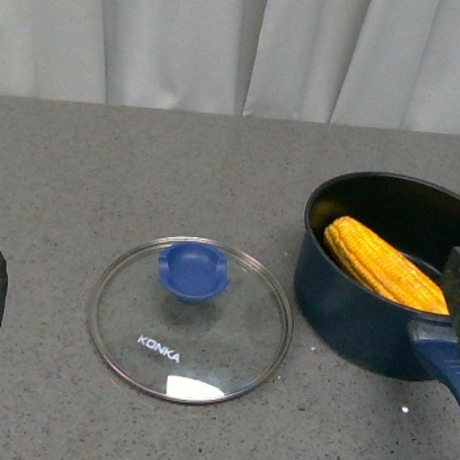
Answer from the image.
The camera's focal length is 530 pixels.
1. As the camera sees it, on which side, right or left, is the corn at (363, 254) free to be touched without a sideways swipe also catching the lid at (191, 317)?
right
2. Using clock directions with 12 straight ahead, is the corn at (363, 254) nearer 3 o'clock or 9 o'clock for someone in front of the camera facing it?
9 o'clock
